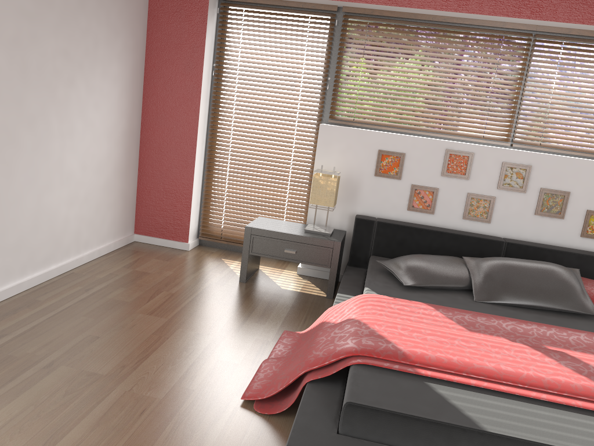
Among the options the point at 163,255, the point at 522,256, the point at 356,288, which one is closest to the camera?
the point at 356,288

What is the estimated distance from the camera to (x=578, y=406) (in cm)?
194

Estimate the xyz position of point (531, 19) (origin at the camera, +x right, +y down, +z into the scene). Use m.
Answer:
(1.64, -1.42, 3.60)

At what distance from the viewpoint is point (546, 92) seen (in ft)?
12.6

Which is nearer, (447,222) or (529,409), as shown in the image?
(529,409)

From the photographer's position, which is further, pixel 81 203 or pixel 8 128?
pixel 81 203

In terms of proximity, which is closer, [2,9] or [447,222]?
[2,9]

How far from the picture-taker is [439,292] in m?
3.14

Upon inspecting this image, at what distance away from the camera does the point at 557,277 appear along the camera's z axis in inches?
122

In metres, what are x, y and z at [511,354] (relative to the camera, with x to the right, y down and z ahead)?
(0.94, 0.57, 2.24)

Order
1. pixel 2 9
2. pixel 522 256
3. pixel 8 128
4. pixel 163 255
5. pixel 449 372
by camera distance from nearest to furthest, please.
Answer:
pixel 449 372
pixel 2 9
pixel 8 128
pixel 522 256
pixel 163 255

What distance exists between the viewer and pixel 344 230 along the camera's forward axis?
3.97 metres

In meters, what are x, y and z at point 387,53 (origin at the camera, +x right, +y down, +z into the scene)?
(0.70, -1.31, 3.99)

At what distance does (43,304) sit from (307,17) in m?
2.81

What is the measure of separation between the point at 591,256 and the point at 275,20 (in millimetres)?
2949

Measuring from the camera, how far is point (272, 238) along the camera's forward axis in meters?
3.68

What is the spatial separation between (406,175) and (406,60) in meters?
0.91

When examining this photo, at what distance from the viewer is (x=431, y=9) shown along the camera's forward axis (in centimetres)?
371

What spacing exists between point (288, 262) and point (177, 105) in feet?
5.23

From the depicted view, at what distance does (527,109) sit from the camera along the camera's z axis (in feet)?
12.7

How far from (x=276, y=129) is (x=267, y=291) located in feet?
4.70

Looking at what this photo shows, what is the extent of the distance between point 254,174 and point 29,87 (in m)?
1.88

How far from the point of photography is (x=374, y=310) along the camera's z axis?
8.60 feet
